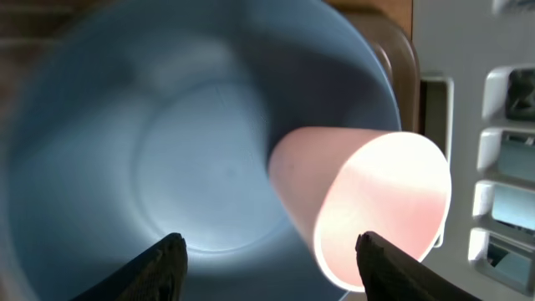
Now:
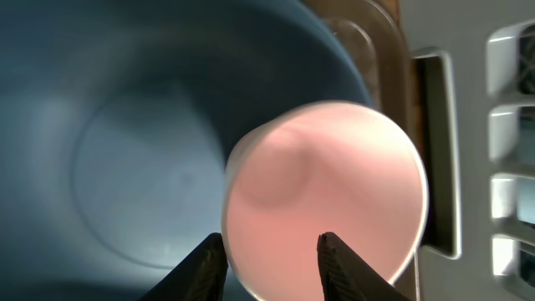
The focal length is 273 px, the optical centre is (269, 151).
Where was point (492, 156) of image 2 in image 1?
[479, 167]
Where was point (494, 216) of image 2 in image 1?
[474, 213]
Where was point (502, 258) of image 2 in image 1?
[476, 247]
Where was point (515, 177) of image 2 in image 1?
[493, 184]
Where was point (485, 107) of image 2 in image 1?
[478, 127]
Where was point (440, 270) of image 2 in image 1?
hidden
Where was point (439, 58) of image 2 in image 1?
[444, 83]
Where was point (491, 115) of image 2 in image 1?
[483, 134]
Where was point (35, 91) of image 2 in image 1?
[122, 88]
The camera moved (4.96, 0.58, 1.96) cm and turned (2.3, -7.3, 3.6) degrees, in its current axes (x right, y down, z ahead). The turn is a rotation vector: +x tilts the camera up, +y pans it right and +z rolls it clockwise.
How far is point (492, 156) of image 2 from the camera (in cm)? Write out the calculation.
Match in image 1: (479, 167)
Lens distortion: small
With the camera's turn undone = (479, 167) rotated by (-2.3, 7.3, -3.6) degrees = (542, 165)
Parallax in x = 542 - 492 = 50 px
Pixels from centre = 542 - 269 = 273 px
Depth = (focal length * move right - pixels from centre * move ahead) / parallax = (273 * 4.96 - 273 * 1.96) / 50 = (1354.08 - 535.08) / 50 = 819 / 50 = 16.4 cm
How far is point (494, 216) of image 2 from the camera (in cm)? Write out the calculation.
Match in image 1: (474, 213)
Lens distortion: small
With the camera's turn undone = (474, 213) rotated by (-2.3, 7.3, -3.6) degrees = (542, 217)
Parallax in x = 542 - 494 = 48 px
Pixels from centre = 542 - 269 = 273 px
Depth = (focal length * move right - pixels from centre * move ahead) / parallax = (273 * 4.96 - 273 * 1.96) / 48 = (1354.08 - 535.08) / 48 = 819 / 48 = 17.1 cm
